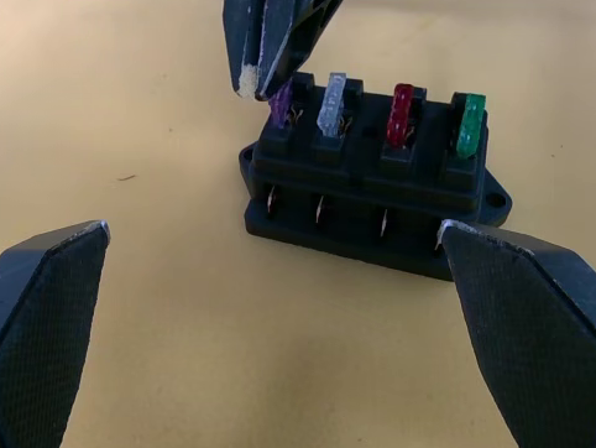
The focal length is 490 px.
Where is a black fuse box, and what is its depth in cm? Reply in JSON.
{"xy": [350, 196], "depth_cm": 13.0}
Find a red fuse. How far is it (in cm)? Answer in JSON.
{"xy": [403, 93], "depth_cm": 12.4}
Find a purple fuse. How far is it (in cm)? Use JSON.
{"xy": [282, 99], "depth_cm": 13.1}
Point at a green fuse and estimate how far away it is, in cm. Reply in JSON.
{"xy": [469, 136], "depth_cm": 12.0}
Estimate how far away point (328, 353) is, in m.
0.126
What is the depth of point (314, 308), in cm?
13.6
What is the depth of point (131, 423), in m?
0.118
